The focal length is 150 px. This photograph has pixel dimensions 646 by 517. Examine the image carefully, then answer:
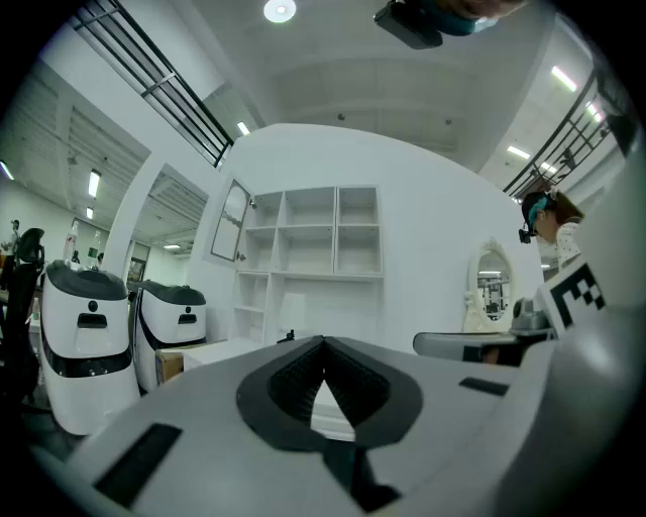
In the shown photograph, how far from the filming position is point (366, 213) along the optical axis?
45.37 inches

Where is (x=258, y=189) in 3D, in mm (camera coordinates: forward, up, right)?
(1525, 775, -704)

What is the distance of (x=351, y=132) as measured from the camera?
152.1 centimetres

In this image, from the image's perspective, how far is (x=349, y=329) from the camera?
97.8 centimetres

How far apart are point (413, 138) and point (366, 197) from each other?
3969mm

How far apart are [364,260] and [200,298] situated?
1.37 meters

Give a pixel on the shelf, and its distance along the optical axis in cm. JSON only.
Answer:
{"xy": [308, 276], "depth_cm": 96.1}

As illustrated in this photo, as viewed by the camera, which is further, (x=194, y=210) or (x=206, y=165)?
(x=194, y=210)

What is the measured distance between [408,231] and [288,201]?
3.198 feet

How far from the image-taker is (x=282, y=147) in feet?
5.53

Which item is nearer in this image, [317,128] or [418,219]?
[418,219]

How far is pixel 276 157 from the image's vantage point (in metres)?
1.65

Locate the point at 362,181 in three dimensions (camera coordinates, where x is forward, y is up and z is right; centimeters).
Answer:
(127.1, 71.0, 36.4)

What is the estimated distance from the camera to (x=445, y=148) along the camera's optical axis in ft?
9.62

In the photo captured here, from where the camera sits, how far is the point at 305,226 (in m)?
0.98

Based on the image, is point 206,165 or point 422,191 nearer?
point 422,191

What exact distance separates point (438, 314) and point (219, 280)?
190.9 centimetres

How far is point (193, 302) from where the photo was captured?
96.7cm
